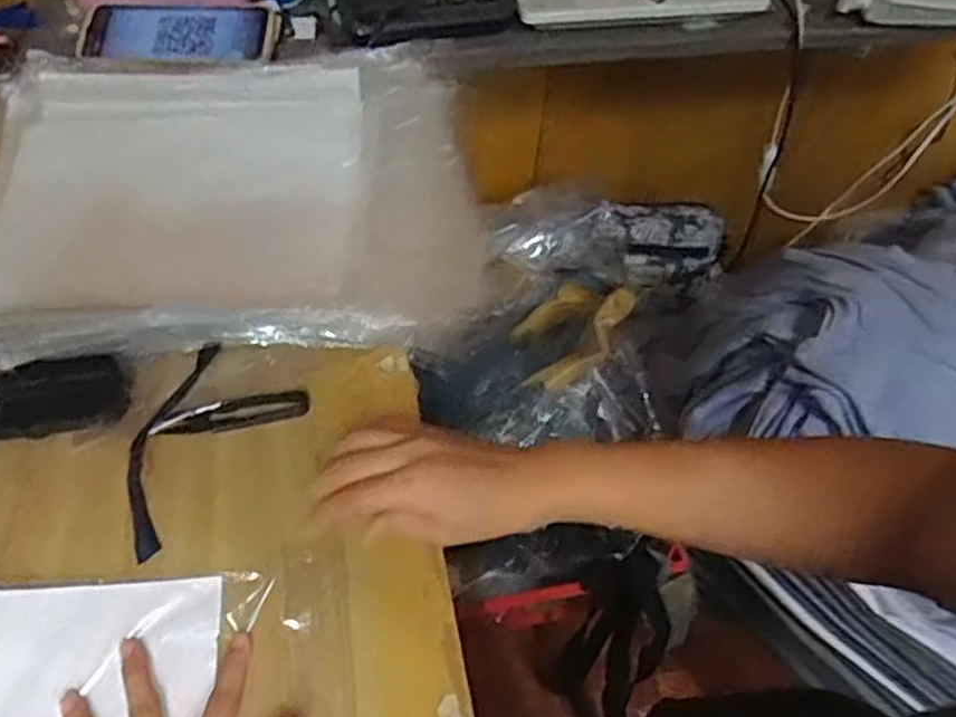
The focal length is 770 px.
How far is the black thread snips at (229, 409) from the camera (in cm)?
51.9
